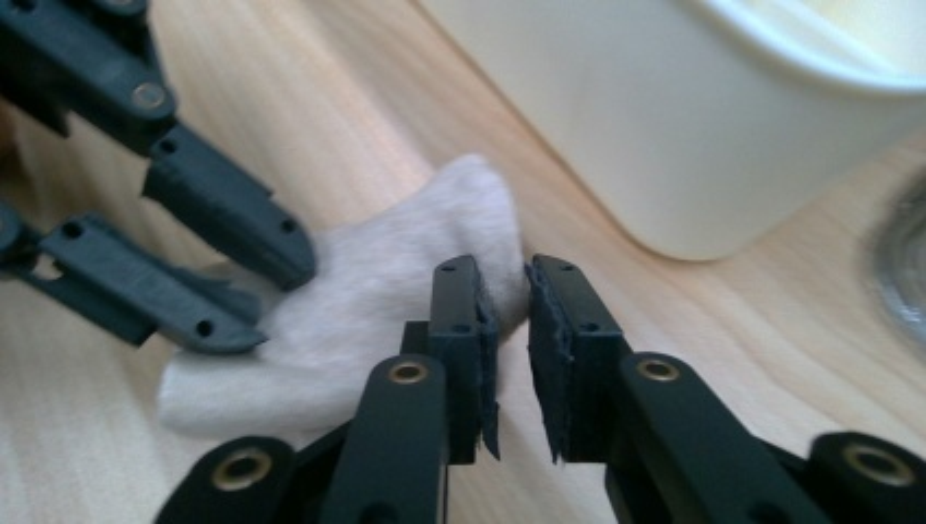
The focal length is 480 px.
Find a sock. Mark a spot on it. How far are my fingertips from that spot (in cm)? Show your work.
Where the fingertips would meet: pixel (499, 289), depth ≈ 11.2 cm
Sock: pixel (361, 295), depth ≈ 9.4 cm
Ahead = object depth − fingertip depth = 9.4 − 11.2 = -1.8 cm
Right of the fingertips ≈ -2.9 cm
Down from the fingertips ≈ 0.0 cm
Straight-line distance = √(ahead² + right² + down²) = √((-1.8)² + (-2.9)² + 0.0²) = 3.4 cm
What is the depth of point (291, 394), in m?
0.087
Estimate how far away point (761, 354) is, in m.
0.137
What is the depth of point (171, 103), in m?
0.099
